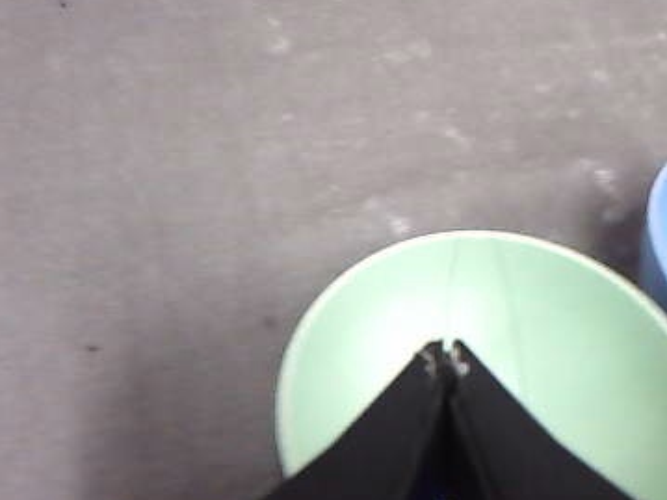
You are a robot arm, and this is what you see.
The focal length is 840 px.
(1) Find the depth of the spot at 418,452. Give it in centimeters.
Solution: about 9.9 cm
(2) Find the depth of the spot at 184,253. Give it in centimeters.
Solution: about 40.8 cm
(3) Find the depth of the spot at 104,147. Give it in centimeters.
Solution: about 44.8 cm
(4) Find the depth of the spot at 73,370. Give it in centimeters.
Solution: about 37.0 cm
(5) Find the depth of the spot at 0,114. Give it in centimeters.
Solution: about 46.0 cm
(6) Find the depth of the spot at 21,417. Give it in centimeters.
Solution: about 35.7 cm
